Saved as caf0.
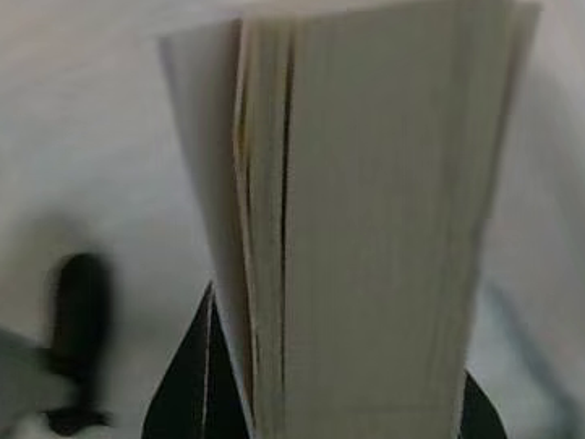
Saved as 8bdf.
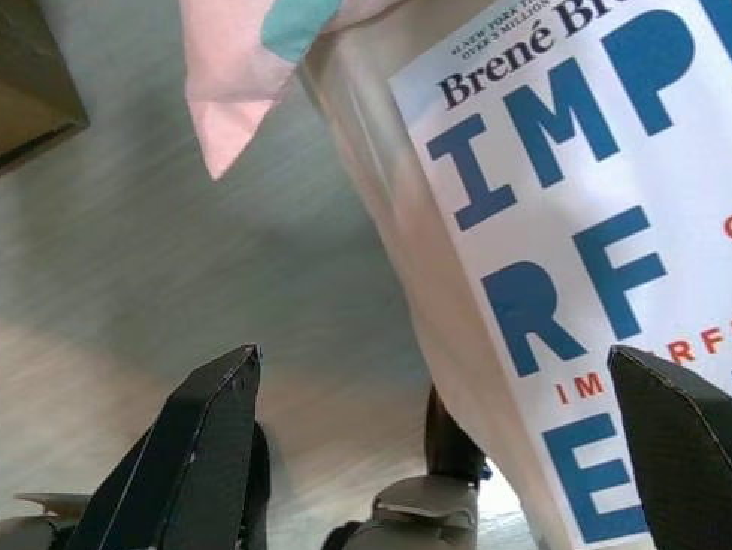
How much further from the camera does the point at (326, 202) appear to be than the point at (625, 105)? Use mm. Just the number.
487

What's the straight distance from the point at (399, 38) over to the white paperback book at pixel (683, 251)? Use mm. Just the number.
135

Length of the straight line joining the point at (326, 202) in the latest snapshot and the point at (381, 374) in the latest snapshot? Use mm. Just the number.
204

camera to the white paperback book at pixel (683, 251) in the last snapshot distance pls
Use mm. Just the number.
192

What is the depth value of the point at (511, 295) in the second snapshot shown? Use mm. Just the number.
212

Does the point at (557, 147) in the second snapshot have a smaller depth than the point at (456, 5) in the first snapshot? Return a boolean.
false

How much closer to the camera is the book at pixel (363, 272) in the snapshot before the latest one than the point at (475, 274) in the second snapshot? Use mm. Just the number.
159

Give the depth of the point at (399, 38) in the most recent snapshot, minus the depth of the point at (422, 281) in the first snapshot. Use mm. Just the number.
179

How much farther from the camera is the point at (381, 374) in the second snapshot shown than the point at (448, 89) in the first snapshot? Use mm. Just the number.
593

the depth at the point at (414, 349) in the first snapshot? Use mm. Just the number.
65

